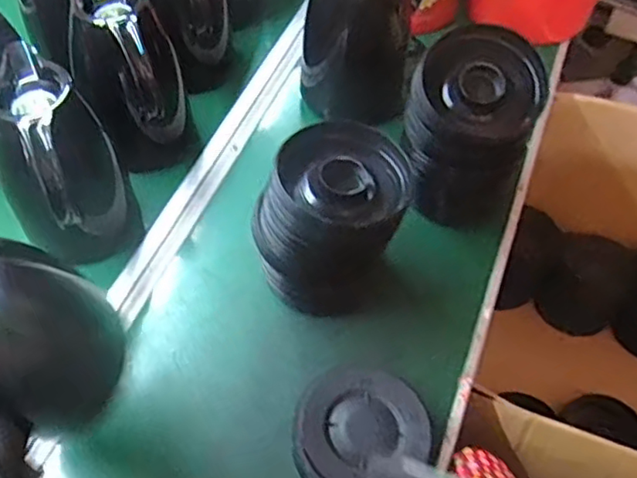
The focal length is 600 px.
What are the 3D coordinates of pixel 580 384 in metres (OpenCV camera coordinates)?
(0.441, 0.249, 1.080)

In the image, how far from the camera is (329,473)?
0.501m

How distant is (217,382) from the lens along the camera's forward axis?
58.5 centimetres

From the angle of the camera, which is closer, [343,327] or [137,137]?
[343,327]

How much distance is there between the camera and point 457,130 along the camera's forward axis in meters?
0.617

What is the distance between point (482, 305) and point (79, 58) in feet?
1.648

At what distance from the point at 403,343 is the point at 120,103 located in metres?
0.403

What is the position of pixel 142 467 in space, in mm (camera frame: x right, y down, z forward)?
(-160, 208, 531)

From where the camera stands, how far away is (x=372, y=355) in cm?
59.3

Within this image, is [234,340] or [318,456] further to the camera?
[234,340]

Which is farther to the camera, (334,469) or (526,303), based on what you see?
(526,303)

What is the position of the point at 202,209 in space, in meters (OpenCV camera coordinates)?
(-0.137, -0.035, 0.700)

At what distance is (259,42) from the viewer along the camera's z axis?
3.017ft

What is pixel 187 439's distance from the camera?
0.548 m

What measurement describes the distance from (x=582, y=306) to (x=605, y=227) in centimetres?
14.6

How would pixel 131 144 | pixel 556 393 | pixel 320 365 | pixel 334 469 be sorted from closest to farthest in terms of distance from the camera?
pixel 334 469, pixel 320 365, pixel 131 144, pixel 556 393

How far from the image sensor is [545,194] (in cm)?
107.1

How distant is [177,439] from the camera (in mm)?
547

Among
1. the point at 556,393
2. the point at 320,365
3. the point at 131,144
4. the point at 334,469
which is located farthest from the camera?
the point at 556,393

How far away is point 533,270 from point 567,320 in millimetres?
101

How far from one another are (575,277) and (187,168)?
2.239ft

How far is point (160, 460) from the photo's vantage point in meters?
0.536

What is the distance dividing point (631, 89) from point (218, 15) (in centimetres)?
155.7
